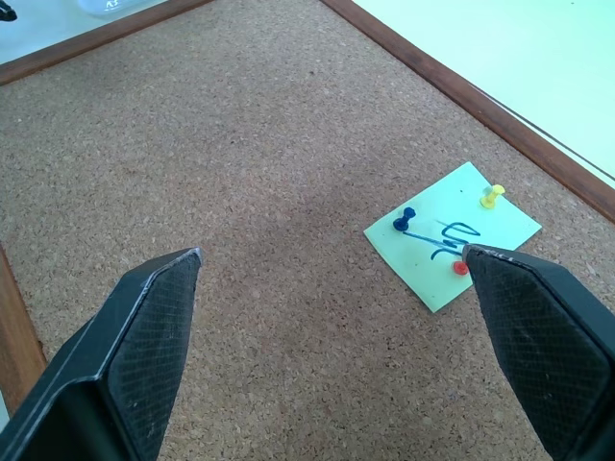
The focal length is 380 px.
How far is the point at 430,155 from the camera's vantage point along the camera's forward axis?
218 millimetres

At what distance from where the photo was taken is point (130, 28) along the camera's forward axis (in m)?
0.275

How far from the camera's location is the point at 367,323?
17.1 cm

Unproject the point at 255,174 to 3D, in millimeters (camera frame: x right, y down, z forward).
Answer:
(-26, -32, 214)

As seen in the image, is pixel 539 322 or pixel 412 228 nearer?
pixel 539 322

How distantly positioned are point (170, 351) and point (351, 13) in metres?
0.284

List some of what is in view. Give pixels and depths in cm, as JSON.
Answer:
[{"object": "green note", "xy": [452, 233], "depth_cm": 19.2}]

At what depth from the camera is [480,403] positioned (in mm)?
154

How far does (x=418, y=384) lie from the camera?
158 mm

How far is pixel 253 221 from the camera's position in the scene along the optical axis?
19.9 centimetres

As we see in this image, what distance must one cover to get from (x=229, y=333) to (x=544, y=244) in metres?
0.161

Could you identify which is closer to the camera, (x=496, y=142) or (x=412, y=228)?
(x=412, y=228)

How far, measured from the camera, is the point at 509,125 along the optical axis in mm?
227

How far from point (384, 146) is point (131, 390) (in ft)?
0.631

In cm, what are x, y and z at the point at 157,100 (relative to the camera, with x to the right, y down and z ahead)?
(-9.4, -8.4, 24.3)

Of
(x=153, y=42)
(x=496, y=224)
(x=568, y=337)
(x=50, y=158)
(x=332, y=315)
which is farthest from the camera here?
(x=153, y=42)

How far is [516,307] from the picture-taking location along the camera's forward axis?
0.258 ft

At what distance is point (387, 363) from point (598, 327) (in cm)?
11.1
